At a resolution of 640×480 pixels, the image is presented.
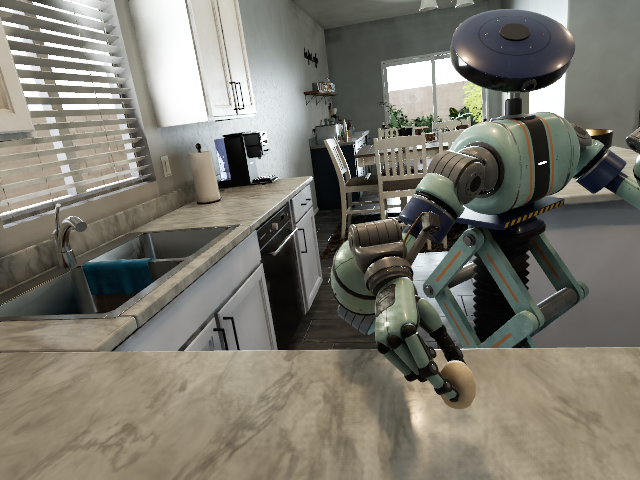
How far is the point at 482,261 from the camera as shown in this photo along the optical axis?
1.14 meters

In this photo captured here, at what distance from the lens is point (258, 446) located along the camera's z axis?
577 millimetres

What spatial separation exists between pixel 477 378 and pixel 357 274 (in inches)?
9.64

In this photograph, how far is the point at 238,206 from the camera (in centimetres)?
227.7

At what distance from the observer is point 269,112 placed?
425.8 centimetres

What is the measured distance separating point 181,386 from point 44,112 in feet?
4.68

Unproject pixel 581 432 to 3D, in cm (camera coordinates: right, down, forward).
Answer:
(32.6, 24.0, 53.0)

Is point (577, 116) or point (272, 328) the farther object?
point (577, 116)

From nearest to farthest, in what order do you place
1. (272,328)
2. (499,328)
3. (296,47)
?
(499,328), (272,328), (296,47)

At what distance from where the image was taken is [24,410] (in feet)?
2.38

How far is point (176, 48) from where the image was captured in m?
2.17

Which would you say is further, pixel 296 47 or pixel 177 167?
pixel 296 47

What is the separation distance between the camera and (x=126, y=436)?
0.63m

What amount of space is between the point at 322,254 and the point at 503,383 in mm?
3528

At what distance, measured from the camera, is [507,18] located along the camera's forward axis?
3.306 ft

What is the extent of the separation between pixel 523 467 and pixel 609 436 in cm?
12.3

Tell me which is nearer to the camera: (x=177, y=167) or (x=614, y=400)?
(x=614, y=400)

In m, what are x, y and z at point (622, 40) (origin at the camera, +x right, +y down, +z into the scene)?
(2.975, -1.962, 4.182)

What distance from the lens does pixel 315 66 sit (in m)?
6.63

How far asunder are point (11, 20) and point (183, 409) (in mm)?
1649

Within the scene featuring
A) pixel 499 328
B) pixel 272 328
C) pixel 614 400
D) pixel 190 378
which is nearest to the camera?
pixel 614 400

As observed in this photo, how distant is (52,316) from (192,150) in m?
1.76

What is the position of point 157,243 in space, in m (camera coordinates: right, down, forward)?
(-0.740, 0.016, 1.935)
